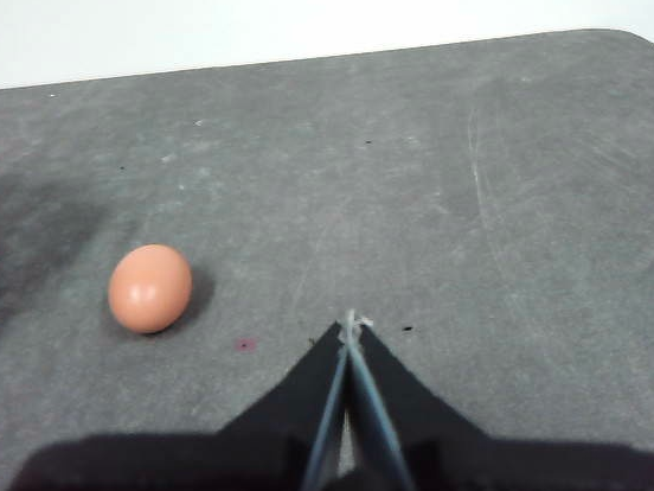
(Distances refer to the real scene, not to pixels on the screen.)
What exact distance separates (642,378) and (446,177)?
21.6cm

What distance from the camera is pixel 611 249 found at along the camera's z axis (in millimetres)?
328

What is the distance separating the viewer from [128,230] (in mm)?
403

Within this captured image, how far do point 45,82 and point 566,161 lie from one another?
665 millimetres

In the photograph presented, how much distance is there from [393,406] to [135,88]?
2.210 feet

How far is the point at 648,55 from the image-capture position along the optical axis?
609 mm

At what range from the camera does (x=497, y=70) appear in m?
0.61

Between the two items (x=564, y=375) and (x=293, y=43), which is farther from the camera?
(x=293, y=43)

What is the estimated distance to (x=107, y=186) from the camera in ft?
1.52

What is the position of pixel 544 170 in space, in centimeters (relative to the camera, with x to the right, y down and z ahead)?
(17.2, -6.0, 41.5)

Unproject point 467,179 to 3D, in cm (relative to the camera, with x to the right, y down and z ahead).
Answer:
(11.1, -5.2, 41.5)

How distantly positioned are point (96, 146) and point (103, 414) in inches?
13.53

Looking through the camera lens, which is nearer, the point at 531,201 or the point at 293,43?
the point at 531,201

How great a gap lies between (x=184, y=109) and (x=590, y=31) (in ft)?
1.79

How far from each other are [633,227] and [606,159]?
0.10 m

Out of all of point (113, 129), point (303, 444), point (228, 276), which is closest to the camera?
point (303, 444)

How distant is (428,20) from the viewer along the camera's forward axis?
706mm

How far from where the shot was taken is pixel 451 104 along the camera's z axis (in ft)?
1.77

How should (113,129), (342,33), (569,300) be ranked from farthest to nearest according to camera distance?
1. (342,33)
2. (113,129)
3. (569,300)

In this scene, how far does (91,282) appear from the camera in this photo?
0.36 m

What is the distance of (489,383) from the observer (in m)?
0.26

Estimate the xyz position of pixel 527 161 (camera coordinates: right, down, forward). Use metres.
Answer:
(0.164, -0.068, 0.428)
